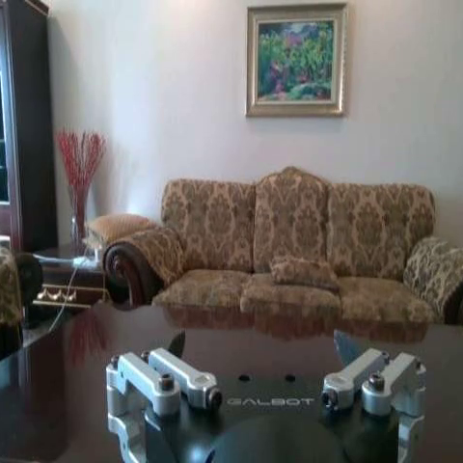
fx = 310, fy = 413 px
The span of the small cushion located at (x=289, y=270) along its longest direction is 0.40 meters.
